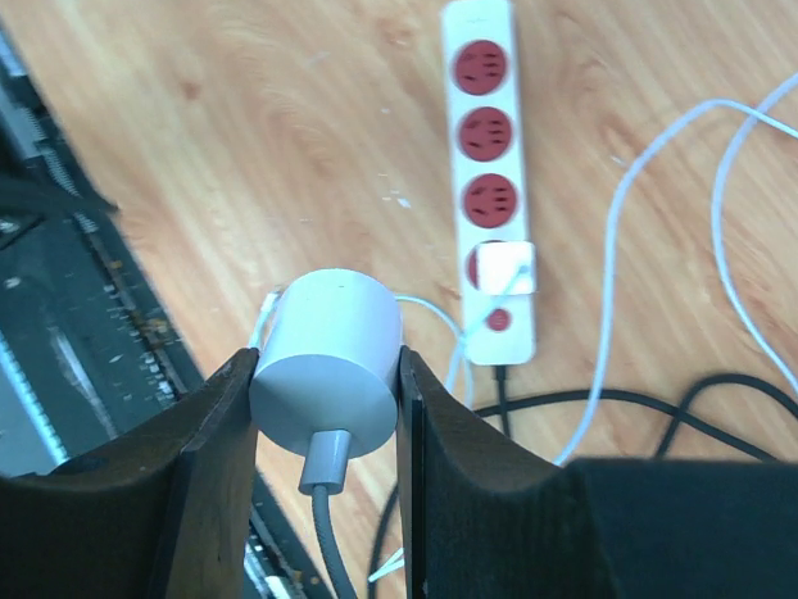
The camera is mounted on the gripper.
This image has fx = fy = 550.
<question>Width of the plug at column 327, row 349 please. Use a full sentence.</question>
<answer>The estimated width of the plug at column 327, row 349 is 3.0 cm.</answer>
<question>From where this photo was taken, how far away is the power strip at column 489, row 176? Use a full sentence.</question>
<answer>From where the picture was taken, the power strip at column 489, row 176 is about 37.0 cm away.</answer>
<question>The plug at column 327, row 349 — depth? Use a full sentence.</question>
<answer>The plug at column 327, row 349 has a depth from the camera of 11.8 cm.</answer>
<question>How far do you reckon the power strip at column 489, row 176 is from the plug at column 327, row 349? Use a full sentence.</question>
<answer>The power strip at column 489, row 176 and the plug at column 327, row 349 sit about 28.3 cm from each other.</answer>
